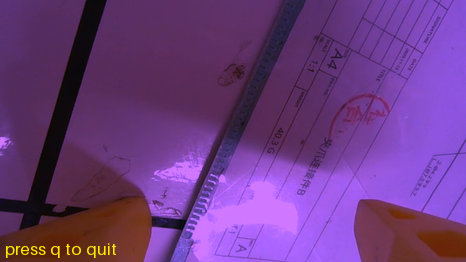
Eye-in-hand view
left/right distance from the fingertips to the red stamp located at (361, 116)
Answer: That's 3.7 cm to the right.
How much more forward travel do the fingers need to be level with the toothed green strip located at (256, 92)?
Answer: Estimated 1.2 cm.
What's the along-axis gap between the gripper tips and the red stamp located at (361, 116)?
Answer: The red stamp located at (361, 116): 2.3 cm.
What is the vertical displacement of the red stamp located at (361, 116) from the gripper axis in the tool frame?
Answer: Shift 2.2 cm up to line up.
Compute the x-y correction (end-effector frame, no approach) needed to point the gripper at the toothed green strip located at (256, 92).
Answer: I'd say 0.1 cm to the right and 3.5 cm up.
